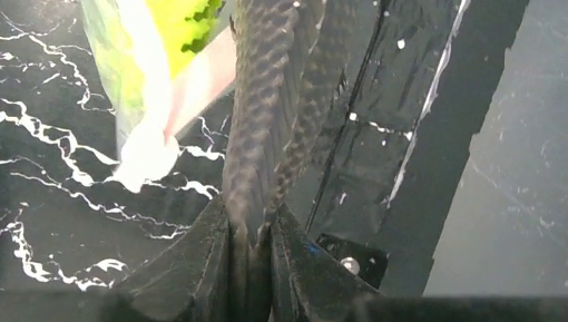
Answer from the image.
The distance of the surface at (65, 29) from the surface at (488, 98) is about 39.2 cm.
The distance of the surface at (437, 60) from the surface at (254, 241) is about 37.6 cm.
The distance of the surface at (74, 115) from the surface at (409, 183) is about 31.9 cm.
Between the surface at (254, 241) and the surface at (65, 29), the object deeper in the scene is the surface at (65, 29).
